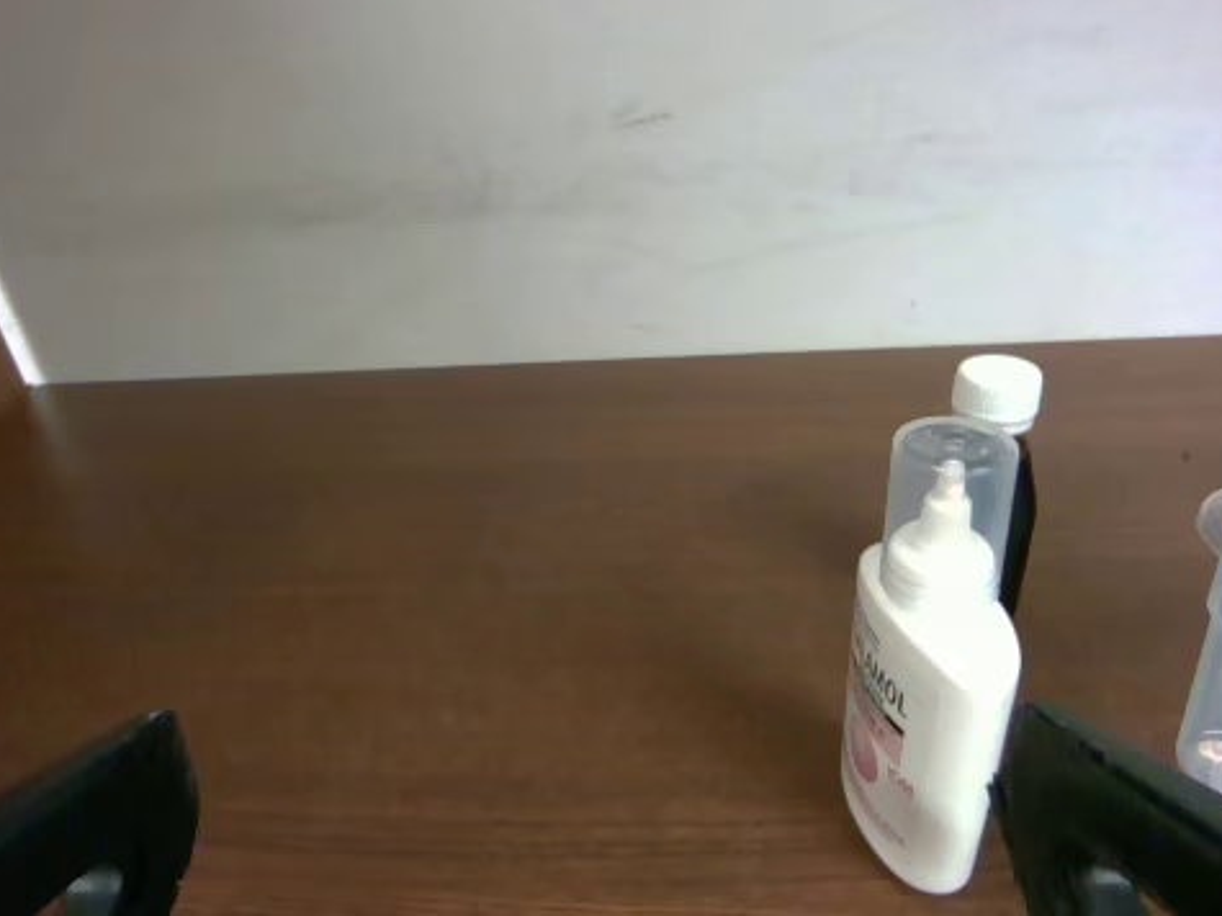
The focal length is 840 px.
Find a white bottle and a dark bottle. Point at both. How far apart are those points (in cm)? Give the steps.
White bottle: at (937, 647), depth ≈ 21.6 cm
Dark bottle: at (999, 379), depth ≈ 30.5 cm
Gap across the image ≈ 9.7 cm
Depth gap = 30.5 - 21.6 = 8.9 cm
Straight-line distance = √(gap across the image² + depth gap²) = √(9.7² + 8.9²) = 13.2 cm
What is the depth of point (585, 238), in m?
0.588
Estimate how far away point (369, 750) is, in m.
0.323
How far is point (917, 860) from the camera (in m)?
0.249
